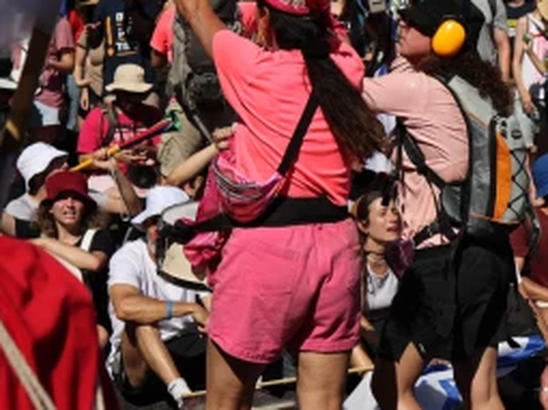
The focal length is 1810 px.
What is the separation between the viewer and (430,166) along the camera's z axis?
6.20 m

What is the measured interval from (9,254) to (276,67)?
2.66 m

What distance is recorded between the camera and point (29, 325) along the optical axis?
256cm

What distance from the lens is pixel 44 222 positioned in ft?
28.3

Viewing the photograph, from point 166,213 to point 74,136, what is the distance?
17.2 feet

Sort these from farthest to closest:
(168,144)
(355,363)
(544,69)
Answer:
(544,69) > (168,144) > (355,363)

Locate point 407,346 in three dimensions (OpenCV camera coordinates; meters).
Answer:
(0.46, 0.49, 6.26)

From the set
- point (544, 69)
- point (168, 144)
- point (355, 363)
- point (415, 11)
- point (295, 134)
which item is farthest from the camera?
point (544, 69)

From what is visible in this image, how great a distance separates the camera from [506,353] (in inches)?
337

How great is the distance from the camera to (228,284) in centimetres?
531

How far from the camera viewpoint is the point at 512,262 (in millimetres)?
6578

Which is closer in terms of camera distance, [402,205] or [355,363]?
[402,205]

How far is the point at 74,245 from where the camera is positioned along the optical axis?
27.3 ft

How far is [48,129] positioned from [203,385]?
12.9ft

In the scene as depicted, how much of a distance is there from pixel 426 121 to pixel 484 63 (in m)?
0.42

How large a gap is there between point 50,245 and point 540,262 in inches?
129

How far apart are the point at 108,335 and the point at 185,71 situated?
1.58 metres

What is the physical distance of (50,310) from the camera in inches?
103

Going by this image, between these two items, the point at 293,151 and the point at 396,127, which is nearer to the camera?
the point at 293,151

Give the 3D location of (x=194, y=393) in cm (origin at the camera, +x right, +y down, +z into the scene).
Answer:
(-34, 80, 779)

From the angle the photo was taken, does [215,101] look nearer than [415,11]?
No

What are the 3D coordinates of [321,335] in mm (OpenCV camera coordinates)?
(138, 381, 5297)

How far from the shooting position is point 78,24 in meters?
14.8
